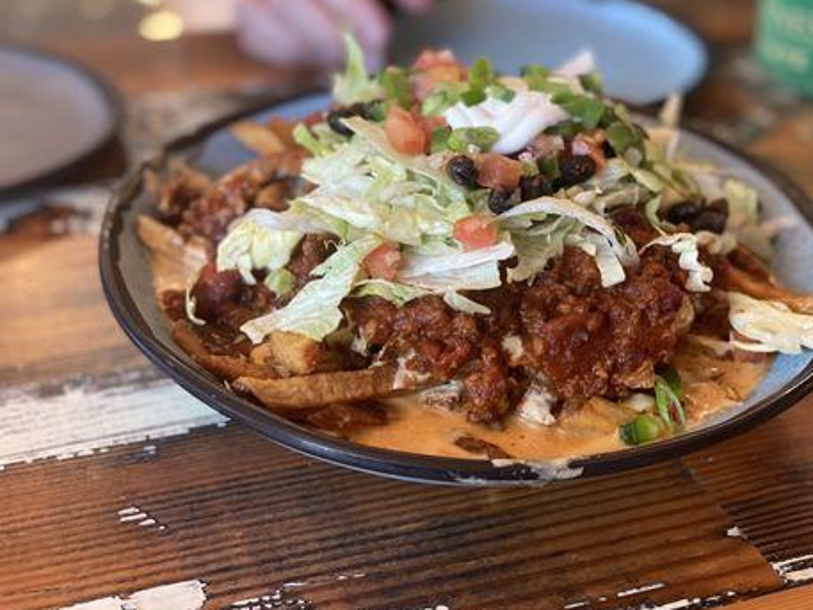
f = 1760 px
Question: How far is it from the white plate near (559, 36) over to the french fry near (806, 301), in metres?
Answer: They're about 0.382m apart.

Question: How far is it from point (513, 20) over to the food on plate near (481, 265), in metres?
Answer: They're about 0.405m apart.

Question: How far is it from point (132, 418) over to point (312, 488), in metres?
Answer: They're about 0.082m apart.

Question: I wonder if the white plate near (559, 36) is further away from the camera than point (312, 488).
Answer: Yep.

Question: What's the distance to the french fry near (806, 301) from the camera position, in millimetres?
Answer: About 620mm from the camera.

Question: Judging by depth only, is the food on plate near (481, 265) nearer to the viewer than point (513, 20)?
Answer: Yep.

